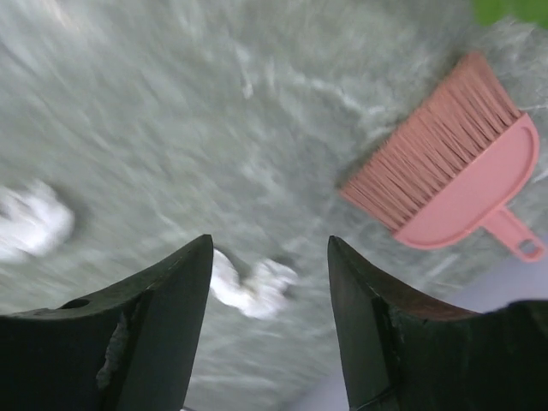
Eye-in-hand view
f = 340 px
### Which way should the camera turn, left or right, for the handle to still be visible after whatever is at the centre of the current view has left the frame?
right

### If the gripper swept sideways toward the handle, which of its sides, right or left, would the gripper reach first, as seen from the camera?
left

